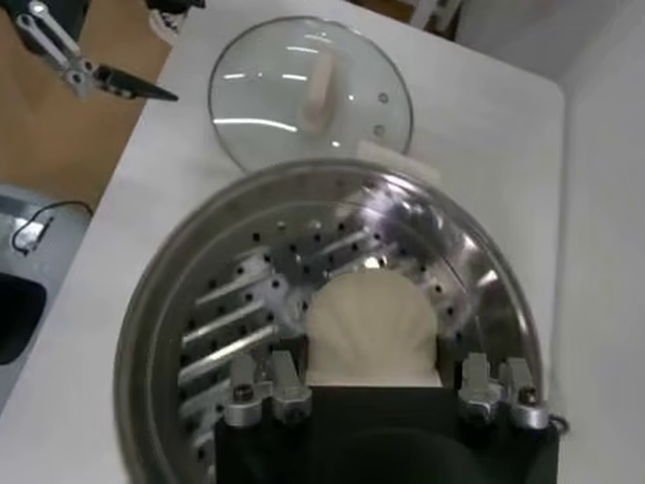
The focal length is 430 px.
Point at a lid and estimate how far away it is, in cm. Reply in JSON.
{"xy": [309, 95], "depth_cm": 52.5}
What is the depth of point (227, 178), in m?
0.54
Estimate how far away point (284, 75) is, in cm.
60.2
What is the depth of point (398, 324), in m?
0.22
